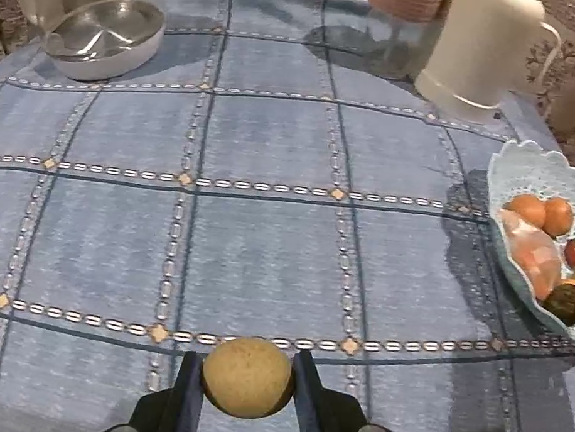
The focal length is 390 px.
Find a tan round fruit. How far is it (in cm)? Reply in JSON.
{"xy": [245, 375], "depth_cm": 11.2}
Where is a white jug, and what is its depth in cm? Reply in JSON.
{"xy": [493, 22], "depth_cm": 28.3}
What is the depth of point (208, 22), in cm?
44.1
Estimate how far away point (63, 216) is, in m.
0.286
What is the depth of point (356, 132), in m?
0.351
